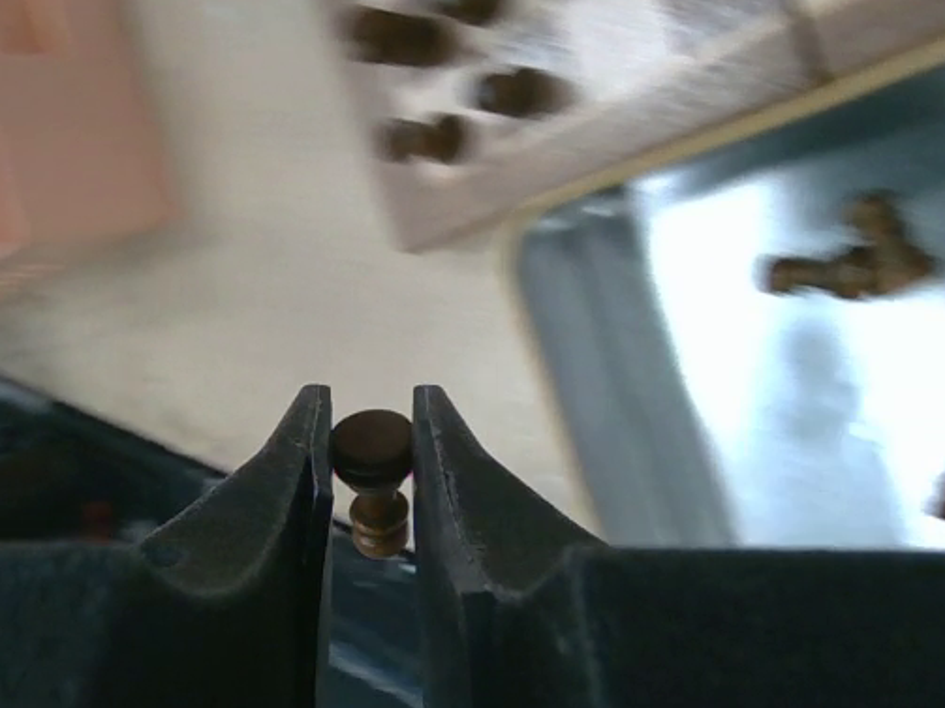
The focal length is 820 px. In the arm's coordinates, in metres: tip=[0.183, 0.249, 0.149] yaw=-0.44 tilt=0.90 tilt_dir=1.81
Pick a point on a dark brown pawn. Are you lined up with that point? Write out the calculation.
Dark brown pawn: at (374, 476)
Going straight down, the gripper lands at: (660, 282)
Gap right in the image ~ 0.018 m (as if seen from straight overhead; perspective puts the point's pixel left of the landing spot)
Gap up in the image ~ -0.001 m
Image right, in the arm's axes = (cos(yaw), sin(yaw)) = (cos(-0.44), sin(-0.44)) = (0.905, -0.426)
Image up, in the arm's axes = (-sin(yaw), cos(yaw)) = (0.426, 0.905)
Move = gap right * image right + gap up * image up = 0.018 * (0.905, -0.426) + (-0.001) * (0.426, 0.905) = (0.016, -0.009) m
Target = tip + move = (0.183, 0.249) + (0.016, -0.009) = (0.199, 0.240) m
Length of the move = sqrt(0.016**2 + (-0.009)**2) = 0.018 m
Lined up (within 0.02 m)? 0.018 < 0.02, so yes
